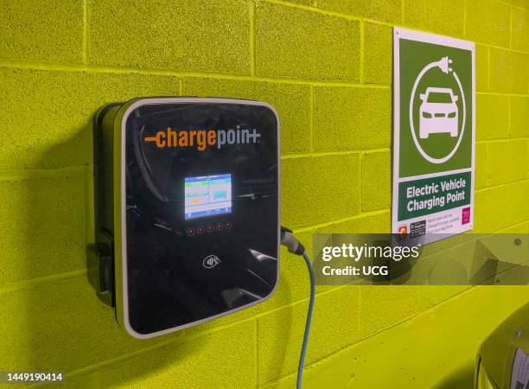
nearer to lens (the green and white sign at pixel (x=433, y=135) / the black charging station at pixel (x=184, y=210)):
The black charging station
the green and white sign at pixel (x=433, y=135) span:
0.71 m
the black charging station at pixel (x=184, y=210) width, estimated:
0.41 m
